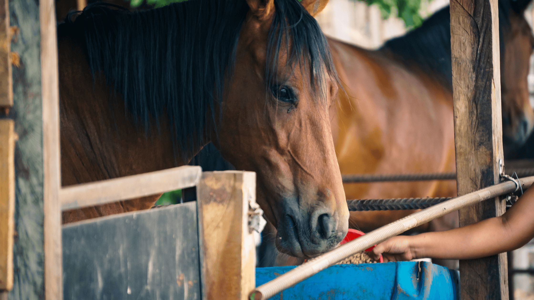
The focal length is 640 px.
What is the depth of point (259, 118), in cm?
181.9
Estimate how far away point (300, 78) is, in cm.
180.4
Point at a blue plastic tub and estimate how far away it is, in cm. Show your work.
Pixel: (371, 282)
Opposite edges: (256, 282), (457, 281)
Span in pixels = √((457 − 256)² + (282 − 281)²) = 201 px
Real span ≈ 51.9 cm
Distance = focal length × real span ÷ span in pixels = 640 × 51.9 ÷ 201 = 165.3 cm
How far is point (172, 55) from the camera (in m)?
1.83
